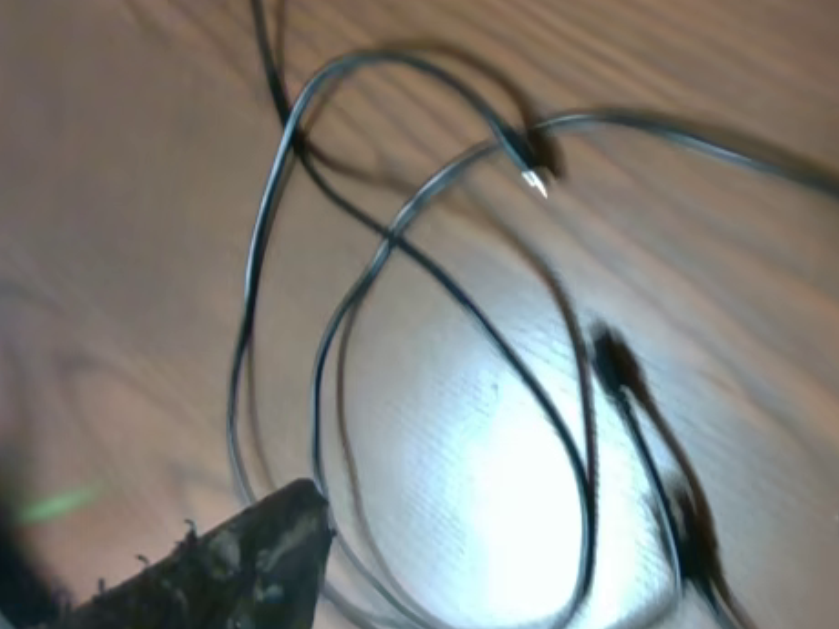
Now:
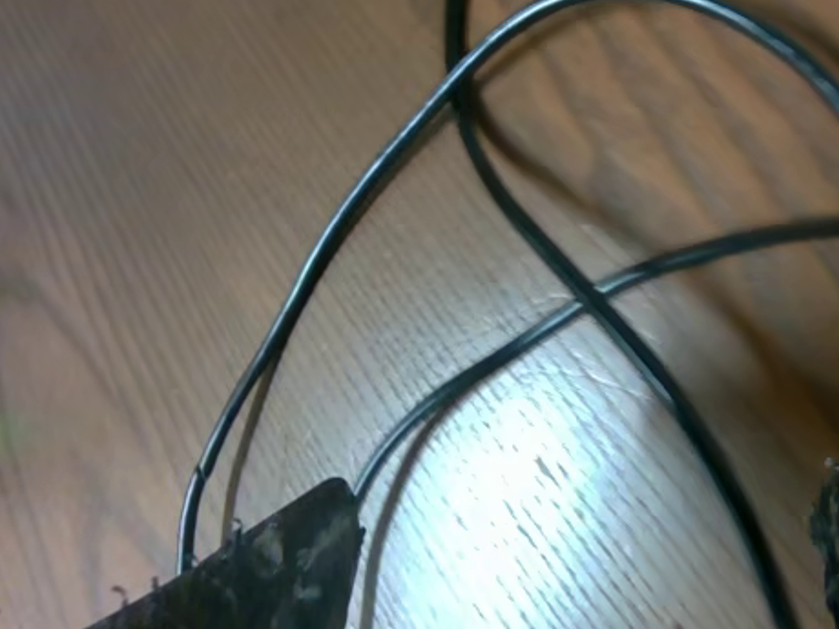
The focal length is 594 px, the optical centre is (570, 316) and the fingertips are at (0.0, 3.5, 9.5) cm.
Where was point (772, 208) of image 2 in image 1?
[461, 148]
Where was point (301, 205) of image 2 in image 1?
[236, 240]
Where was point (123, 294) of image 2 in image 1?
[149, 338]
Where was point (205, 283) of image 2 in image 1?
[196, 312]
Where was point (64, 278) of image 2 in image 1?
[108, 342]
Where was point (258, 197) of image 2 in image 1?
[210, 246]
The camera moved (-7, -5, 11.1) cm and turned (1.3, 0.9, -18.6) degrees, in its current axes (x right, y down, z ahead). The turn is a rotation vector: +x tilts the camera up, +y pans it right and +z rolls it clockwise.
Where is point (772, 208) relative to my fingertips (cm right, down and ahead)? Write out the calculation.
Match in image 1: (461, 148)
Lens distortion: small
With the camera's turn undone = (461, 148) rotated by (-1.3, -0.9, 18.6) degrees = (509, 135)
Disparity in x = 509 - 772 = -263 px
Pixels from centre = 509 - 570 = -61 px
Depth = (focal length * move right - pixels from centre * move ahead) / disparity = (594 * (-7) - (-61) * 11.1) / (-263) = (-4158 - (-677.1)) / (-263) = -3480.9 / (-263) = 13.2 cm
Right of the camera = (x - centre x) * depth / focal length = (772 - 570) * 13.2 / 594 = 4.5 cm
Down from the camera = (y - centre y) * depth / focal length = (208 - 316) * 13.2 / 594 = -2.4 cm
From the fingertips = (right, down, depth) - fingertips = (4.5, -2.4, 13.2) - (0.0, 3.5, 9.5) = (4.5, -5.9, 3.7) cm
Between the fingers? no
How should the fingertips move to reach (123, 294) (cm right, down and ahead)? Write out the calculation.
Match in image 1: (149, 338)
Lens distortion: small
With the camera's turn undone = (149, 338) rotated by (-1.3, -0.9, 18.6) degrees = (149, 213)
Disparity in y = 213 - 294 = -81 px
Pixels from centre = 213 - 316 = -103 px
Depth = (focal length * move down - pixels from centre * move ahead) / disparity = (594 * (-5) - (-103) * 11.1) / (-81) = (-2970 - (-1143.3)) / (-81) = -1826.7 / (-81) = 22.6 cm
Right of the camera: about -17.3 cm
Down from the camera: about -0.9 cm
From the fingertips = (right, down, depth) - fingertips = (-17.3, -0.9, 22.6) - (0.0, 3.5, 9.5) = (-17.3, -4.4, 13.1) cm
Between the fingers? no
